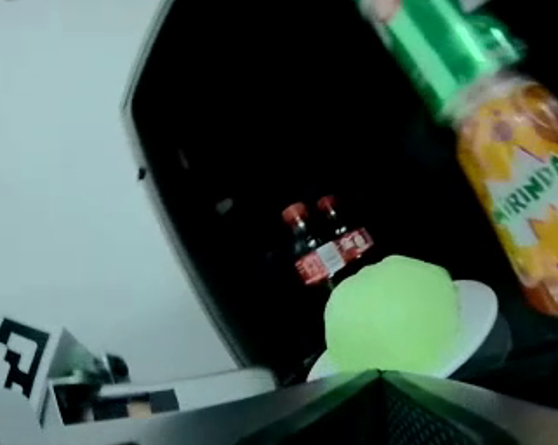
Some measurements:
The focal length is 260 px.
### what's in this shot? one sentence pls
A gripper camera view of a dark surface with drinks and a pale green lump on a white round dish, next to a pale area on the left.

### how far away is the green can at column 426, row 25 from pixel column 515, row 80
Looks like 5.5 cm.

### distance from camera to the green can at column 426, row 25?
The green can at column 426, row 25 sits about 10.6 cm away.

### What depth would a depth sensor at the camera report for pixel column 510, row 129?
It's about 8.5 cm away.

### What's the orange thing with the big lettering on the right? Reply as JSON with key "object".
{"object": "Mirinda drink"}

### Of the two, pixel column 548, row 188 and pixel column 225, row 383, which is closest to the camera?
That's pixel column 548, row 188.

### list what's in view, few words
drinks, green lump, white dish, black-and-white marker, gripper

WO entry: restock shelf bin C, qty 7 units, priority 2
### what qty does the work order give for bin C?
The work order gives a quantity of 7 units.

